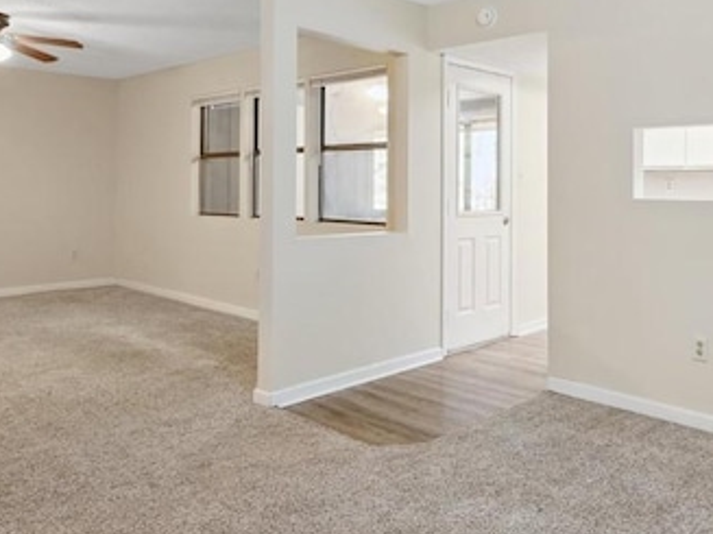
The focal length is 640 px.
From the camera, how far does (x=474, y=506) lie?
248 cm

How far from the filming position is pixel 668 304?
3216 millimetres

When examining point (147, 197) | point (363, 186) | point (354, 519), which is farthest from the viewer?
point (147, 197)

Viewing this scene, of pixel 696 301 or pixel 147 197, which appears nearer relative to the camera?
pixel 696 301

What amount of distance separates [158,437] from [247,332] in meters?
2.32

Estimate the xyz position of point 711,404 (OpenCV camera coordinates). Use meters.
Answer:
(1.79, 0.69, 3.08)

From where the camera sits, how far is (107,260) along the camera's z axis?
27.4 feet

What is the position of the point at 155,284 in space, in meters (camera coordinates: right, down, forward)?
(-2.21, 0.18, 7.67)

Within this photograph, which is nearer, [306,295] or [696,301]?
[696,301]

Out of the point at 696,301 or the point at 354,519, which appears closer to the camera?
the point at 354,519

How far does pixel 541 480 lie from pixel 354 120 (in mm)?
3333

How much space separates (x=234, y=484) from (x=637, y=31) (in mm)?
2954

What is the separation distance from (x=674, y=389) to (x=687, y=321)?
1.21ft

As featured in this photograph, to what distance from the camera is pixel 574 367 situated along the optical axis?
145 inches

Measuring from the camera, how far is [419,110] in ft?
14.3

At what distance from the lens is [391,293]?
14.1 ft

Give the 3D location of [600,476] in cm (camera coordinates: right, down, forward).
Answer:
(104, 89, 267)

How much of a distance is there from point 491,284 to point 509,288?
0.24m

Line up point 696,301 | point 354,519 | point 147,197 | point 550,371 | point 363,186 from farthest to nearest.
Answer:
point 147,197, point 363,186, point 550,371, point 696,301, point 354,519

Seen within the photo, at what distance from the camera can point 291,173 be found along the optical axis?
3631 mm

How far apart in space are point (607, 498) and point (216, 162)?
17.5 feet

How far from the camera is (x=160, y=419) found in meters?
3.60

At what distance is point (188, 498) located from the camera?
106 inches
